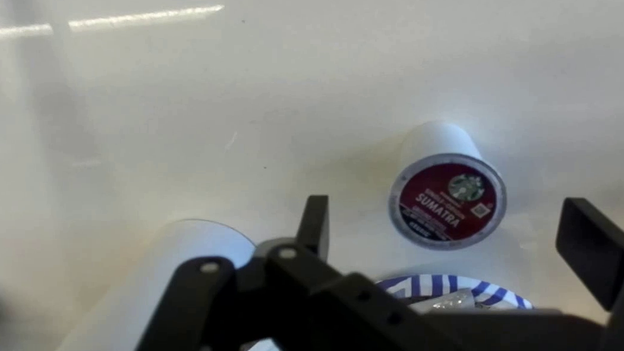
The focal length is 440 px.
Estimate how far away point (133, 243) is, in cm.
26.5
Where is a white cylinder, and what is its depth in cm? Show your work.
Position in the image: (448, 187)
Endpoints: (398, 175), (505, 202)
Apparent size = √((505 − 398)² + (202 − 175)²) = 110 px
True size ≈ 4.5 cm
Depth = focal length × true size / apparent size = 440 × 4.5 / 110 = 18.0 cm
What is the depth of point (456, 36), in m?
0.192
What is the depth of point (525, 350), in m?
0.086
